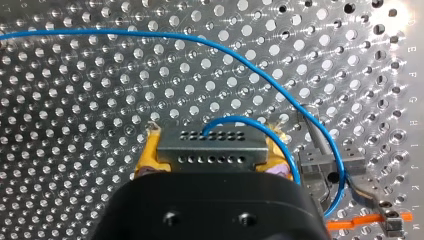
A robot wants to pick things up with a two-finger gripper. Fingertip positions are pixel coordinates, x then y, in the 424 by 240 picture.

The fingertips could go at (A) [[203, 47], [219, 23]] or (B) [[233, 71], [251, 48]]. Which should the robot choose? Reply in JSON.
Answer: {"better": "B", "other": "slips"}

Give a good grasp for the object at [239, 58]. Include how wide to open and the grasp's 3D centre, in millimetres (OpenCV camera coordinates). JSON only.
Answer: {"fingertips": [[239, 77], [255, 48]], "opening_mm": 27, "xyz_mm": [31, -51, 255]}

